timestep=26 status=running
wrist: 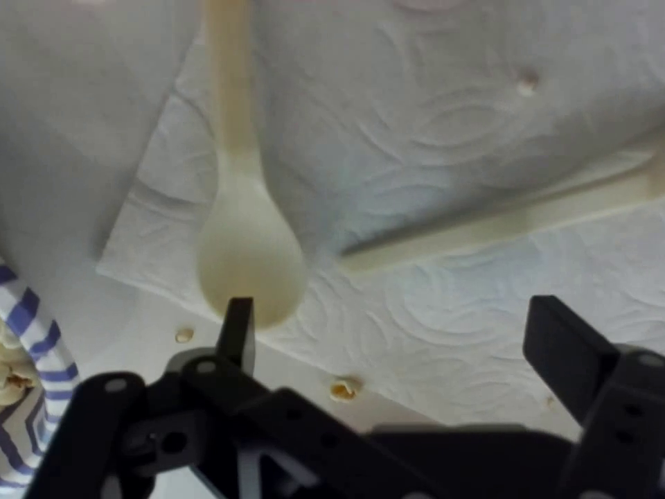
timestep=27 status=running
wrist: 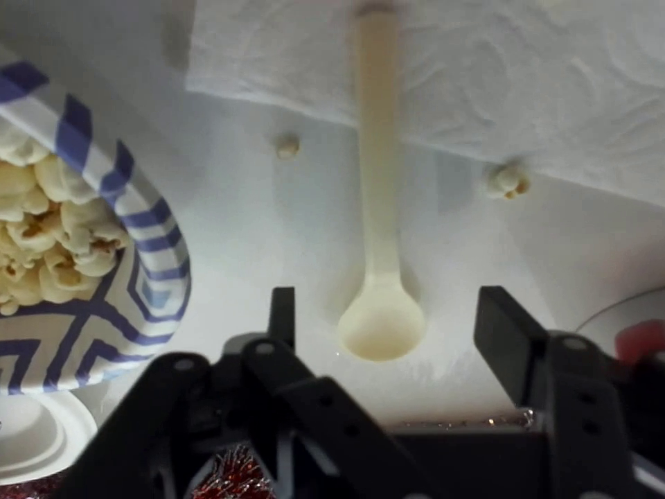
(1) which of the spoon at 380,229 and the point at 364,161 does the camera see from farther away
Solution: The spoon at 380,229.
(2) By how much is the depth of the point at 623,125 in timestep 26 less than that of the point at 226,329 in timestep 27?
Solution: 6.7 centimeters.
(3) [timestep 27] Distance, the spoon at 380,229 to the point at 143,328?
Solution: 8.2 centimeters.
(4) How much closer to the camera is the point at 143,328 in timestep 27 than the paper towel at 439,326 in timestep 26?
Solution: 3.6 centimeters.
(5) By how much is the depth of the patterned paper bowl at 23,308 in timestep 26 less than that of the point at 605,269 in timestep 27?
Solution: 6.1 centimeters.
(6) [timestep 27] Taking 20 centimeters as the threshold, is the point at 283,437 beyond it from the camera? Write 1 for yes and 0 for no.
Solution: 0
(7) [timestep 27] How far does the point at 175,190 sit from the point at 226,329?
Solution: 8.3 centimeters.
